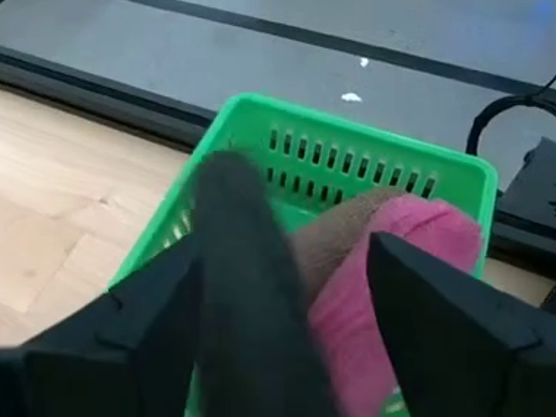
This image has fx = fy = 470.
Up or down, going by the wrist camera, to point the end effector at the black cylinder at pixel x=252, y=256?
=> down
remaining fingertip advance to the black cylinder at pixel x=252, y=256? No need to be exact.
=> 2 cm
